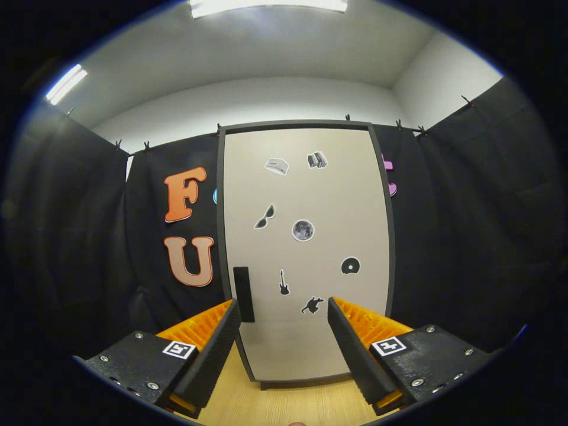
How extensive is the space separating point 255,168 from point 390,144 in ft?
3.40

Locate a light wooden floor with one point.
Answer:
[280,402]

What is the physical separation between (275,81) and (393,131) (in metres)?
1.20

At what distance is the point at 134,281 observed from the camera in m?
0.77

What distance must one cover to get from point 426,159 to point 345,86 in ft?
3.97

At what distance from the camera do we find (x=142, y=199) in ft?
3.01

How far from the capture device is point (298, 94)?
140.4cm

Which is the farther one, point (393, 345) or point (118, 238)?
point (118, 238)

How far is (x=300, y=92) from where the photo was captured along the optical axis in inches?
55.63

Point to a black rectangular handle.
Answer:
(244, 294)

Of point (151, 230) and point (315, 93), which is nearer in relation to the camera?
point (151, 230)

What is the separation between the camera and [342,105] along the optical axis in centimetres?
140.1

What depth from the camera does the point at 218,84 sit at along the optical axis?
1.41 metres

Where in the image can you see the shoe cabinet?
[306, 196]

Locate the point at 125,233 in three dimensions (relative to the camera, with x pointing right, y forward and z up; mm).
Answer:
(-901, 826, -120)

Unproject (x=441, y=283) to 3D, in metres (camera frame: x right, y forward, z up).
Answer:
(0.925, 0.776, -0.456)

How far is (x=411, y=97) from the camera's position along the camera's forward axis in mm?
1245

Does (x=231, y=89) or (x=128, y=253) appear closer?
(x=128, y=253)

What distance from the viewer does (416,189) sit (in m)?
0.97

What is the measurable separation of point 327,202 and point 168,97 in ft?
6.79
